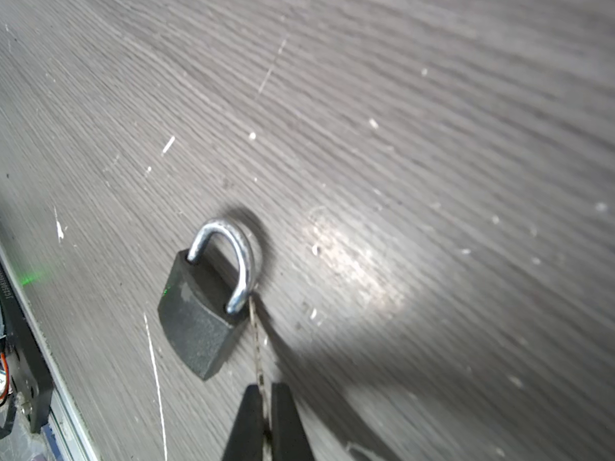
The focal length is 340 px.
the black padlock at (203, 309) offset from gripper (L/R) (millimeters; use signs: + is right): -19
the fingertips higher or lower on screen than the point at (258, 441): higher
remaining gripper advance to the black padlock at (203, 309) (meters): 0.020
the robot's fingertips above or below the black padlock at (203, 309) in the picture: below
